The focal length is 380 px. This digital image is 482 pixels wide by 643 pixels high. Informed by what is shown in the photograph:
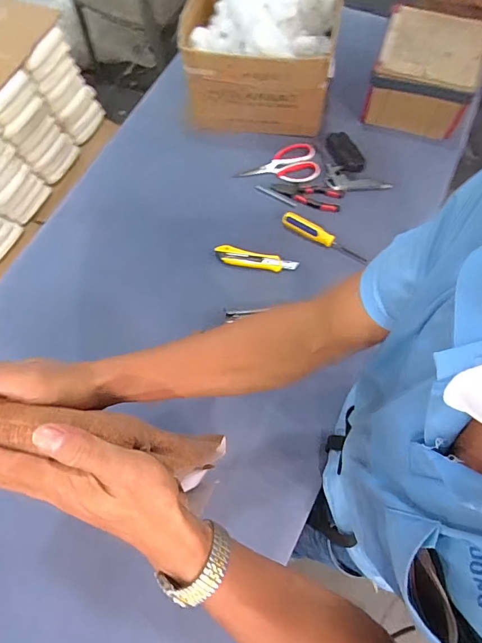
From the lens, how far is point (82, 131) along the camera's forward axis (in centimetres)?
169.4

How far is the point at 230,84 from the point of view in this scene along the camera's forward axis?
0.77 metres

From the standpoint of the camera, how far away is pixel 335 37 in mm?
758

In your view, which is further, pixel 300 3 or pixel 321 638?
pixel 300 3

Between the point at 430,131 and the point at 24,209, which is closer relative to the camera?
the point at 430,131

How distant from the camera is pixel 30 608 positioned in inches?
25.56

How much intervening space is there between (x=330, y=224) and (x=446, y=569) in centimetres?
66.2

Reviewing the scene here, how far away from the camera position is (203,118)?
2.848ft

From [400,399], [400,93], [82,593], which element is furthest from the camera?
[400,93]

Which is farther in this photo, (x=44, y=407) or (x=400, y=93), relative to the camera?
(x=400, y=93)

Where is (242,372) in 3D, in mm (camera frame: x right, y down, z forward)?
(2, 49, 372)

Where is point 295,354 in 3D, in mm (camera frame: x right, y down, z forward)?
(54, 33, 383)

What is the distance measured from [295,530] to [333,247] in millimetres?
538

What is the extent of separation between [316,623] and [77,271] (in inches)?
27.61

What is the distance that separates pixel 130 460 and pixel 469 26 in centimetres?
98.6

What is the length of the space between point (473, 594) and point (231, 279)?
2.110 feet

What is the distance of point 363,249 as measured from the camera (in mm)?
782

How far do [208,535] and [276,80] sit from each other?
0.78m

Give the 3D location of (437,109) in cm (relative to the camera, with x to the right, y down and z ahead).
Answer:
(40.6, -43.8, 79.4)

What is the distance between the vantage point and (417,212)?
0.82 meters

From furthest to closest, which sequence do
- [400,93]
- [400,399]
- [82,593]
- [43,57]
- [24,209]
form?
[24,209] → [43,57] → [400,93] → [82,593] → [400,399]

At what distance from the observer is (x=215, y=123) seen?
87.7 cm

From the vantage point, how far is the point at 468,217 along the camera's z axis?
10.12 inches
